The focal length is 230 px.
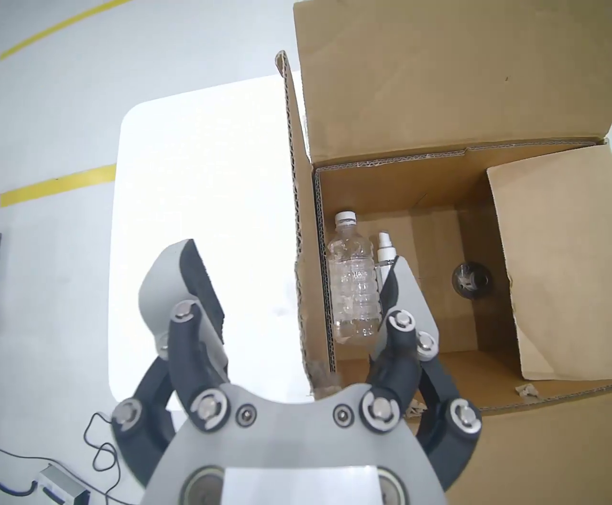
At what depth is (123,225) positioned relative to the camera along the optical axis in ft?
1.366

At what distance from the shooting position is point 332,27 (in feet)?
0.559

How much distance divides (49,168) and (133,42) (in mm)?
932

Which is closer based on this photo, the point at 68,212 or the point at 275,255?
the point at 275,255

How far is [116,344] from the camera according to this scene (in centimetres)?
38.1

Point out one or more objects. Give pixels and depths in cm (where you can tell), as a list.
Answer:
- clear plastic bottle [351,282]
- small white spray bottle [385,246]: 31.9 cm

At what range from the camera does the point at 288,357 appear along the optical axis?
0.348 meters

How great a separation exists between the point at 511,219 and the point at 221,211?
1.296ft

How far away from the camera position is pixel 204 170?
41.6cm

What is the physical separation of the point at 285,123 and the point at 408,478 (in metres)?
0.469

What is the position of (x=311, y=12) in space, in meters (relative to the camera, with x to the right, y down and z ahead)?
(0.011, -0.192, 0.168)

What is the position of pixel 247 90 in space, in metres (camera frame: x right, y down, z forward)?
(-0.098, -0.321, 0.432)

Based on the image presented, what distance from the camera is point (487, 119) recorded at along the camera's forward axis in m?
0.198

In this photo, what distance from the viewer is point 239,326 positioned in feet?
1.195

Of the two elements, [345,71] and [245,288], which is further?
[245,288]

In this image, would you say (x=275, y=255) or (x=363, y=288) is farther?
(x=275, y=255)

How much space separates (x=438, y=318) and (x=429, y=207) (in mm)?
170

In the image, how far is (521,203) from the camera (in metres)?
0.212
